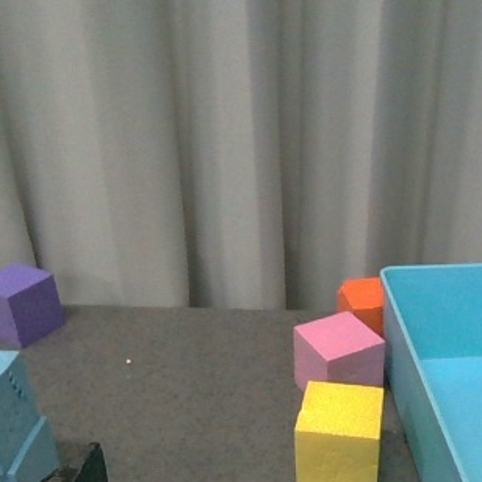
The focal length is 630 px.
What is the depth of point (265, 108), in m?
0.603
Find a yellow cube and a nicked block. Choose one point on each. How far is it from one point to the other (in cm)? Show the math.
Yellow cube: at (337, 431), depth ≈ 42.7 cm
Nicked block: at (17, 301), depth ≈ 62.1 cm
Offset across the image ≈ 32.1 cm
Depth offset = 62.1 - 42.7 = 19.4 cm
Total distance = √(offset across the image² + depth offset²) = √(32.1² + 19.4²) = 37.5 cm
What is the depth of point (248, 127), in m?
0.606
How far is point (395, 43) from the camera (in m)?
0.585
